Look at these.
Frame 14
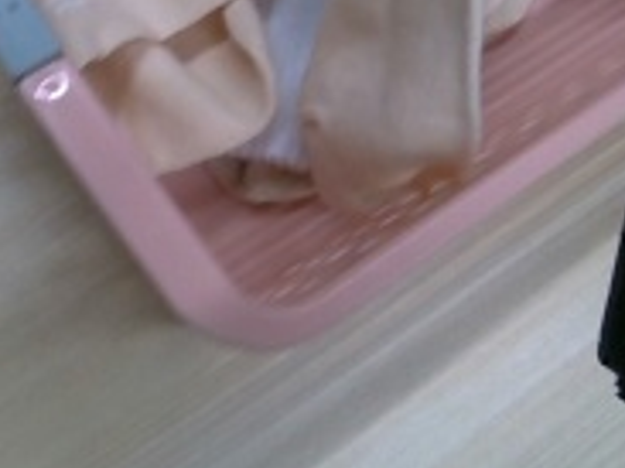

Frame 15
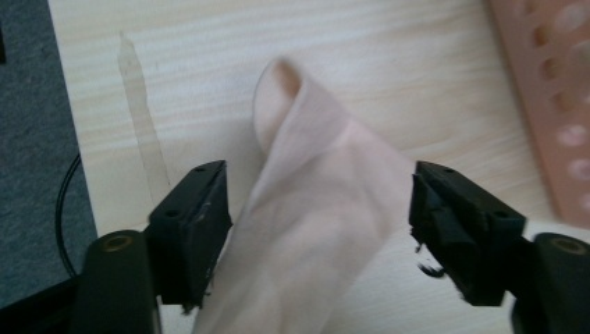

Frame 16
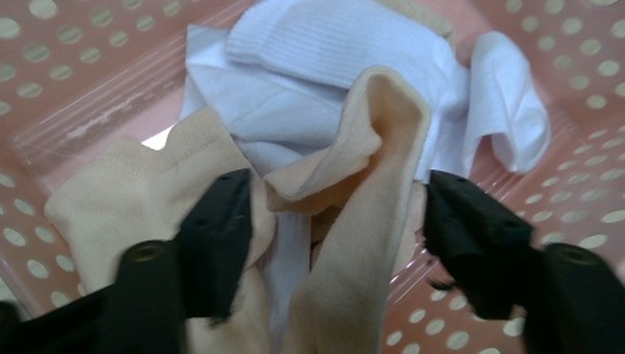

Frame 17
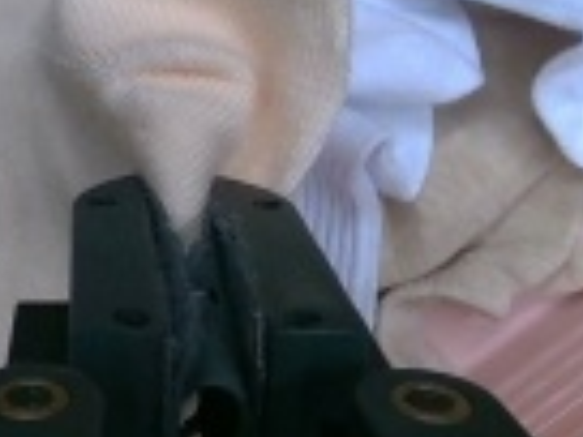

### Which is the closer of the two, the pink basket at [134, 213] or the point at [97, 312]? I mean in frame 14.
The pink basket at [134, 213], I think.

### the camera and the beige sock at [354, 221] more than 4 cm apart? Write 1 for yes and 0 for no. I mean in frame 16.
1

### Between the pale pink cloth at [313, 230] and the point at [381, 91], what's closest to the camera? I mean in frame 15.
I'd say the pale pink cloth at [313, 230].

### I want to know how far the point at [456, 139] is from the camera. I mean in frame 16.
The depth is 17.1 cm.

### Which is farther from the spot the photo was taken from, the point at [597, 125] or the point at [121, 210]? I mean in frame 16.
The farther one is the point at [597, 125].

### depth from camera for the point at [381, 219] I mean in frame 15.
It's roughly 13.5 cm from the lens.

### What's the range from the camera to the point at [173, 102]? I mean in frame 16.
Maybe 17.3 cm.

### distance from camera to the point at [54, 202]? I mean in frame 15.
Around 76.2 cm.

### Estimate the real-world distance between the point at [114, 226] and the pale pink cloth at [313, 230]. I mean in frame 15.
Roughly 9.2 cm.

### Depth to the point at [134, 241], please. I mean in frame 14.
Close to 12.6 cm.

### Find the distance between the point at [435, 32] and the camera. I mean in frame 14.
Maybe 16.1 cm.

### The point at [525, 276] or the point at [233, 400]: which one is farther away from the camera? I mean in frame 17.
Probably the point at [525, 276].

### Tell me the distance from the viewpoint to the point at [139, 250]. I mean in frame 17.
The depth is 9.4 cm.

